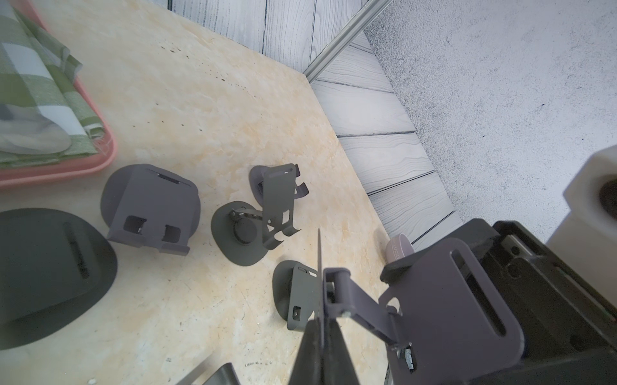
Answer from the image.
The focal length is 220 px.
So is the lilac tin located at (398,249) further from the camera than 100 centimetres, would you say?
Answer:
No.
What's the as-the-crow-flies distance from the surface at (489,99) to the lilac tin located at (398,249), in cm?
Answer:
43.1 centimetres.
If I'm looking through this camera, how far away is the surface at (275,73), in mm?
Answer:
560 millimetres.
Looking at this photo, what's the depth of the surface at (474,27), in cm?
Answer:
54.3 centimetres.
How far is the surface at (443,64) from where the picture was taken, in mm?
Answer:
588 millimetres.
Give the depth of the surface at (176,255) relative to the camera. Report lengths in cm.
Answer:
21.4 centimetres.
